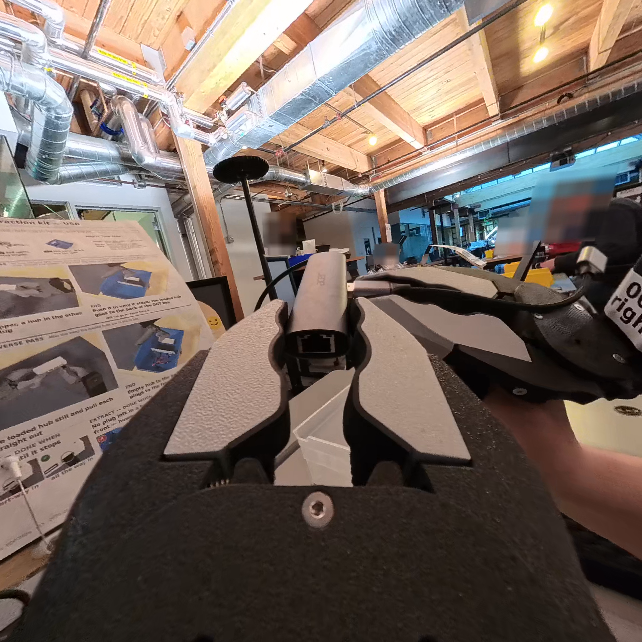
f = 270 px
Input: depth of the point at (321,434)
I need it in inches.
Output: 19.1 in.
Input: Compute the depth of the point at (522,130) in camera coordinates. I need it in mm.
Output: 4455 mm.
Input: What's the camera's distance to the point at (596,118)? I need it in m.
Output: 4.225 m.
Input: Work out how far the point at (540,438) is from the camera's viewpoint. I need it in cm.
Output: 16.5 cm.
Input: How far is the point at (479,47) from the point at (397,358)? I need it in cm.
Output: 446.1 cm.
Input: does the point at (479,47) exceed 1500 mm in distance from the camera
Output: Yes.
